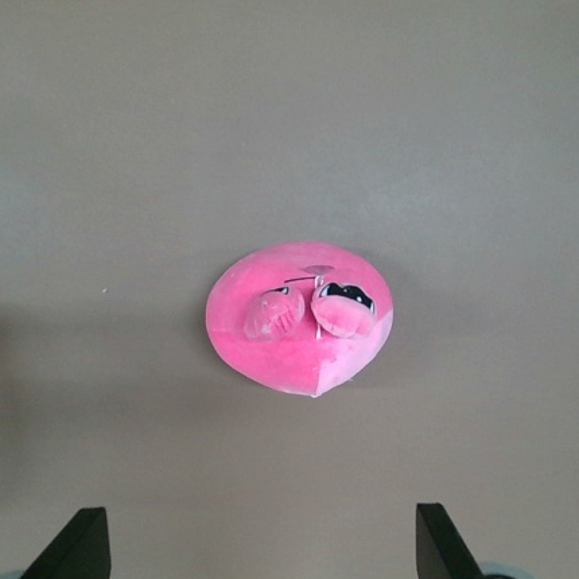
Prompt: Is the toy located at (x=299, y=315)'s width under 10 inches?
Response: Yes.

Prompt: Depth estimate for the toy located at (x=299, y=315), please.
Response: Approximately 44.1 centimeters.

